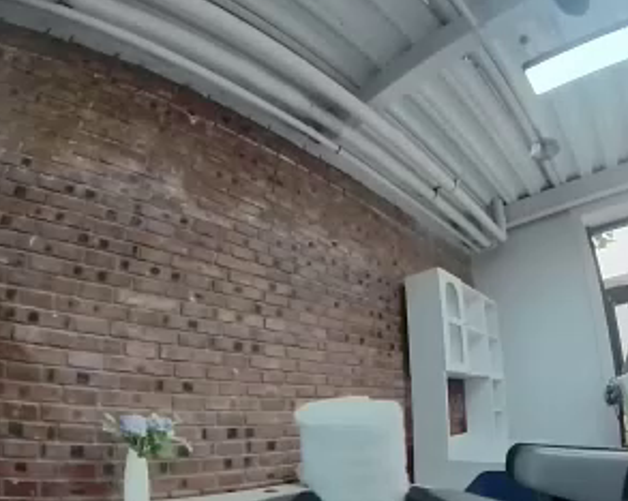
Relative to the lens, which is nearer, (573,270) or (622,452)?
(622,452)

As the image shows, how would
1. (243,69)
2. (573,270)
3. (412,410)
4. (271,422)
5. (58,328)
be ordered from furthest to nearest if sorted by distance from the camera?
(573,270), (412,410), (243,69), (271,422), (58,328)

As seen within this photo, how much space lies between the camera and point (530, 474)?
0.126m

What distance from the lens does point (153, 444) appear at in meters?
0.760

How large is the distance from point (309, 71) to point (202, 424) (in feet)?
5.203

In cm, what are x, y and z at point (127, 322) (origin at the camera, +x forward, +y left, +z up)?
(106.7, 66.6, -22.4)

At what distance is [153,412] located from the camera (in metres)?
0.991

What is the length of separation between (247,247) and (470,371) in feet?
5.063

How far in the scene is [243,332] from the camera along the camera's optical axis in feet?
4.355

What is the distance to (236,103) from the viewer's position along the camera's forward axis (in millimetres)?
1734

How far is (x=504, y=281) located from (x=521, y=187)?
864mm

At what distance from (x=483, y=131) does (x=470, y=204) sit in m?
0.535

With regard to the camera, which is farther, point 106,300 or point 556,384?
point 556,384

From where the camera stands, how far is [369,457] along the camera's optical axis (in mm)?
88

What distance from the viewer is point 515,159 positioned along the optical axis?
233.5 centimetres

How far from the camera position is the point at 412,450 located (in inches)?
62.82

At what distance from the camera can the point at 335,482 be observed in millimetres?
87

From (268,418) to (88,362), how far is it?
28.72 inches

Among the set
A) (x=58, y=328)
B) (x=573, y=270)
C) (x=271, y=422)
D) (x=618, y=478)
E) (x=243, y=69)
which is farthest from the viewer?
(x=573, y=270)

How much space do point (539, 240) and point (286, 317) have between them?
2379 mm

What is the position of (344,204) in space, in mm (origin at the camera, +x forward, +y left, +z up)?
(2049, -182, 289)

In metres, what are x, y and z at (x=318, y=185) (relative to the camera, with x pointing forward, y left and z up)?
(1.957, -0.023, 0.386)

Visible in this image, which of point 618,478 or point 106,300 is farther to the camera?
point 106,300
